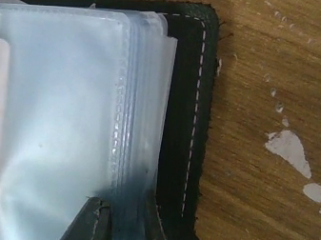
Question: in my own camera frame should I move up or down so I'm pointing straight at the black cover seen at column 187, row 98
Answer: up

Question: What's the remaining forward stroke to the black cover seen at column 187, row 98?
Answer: 12 millimeters

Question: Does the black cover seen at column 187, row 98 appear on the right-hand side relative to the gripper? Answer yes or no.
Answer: yes

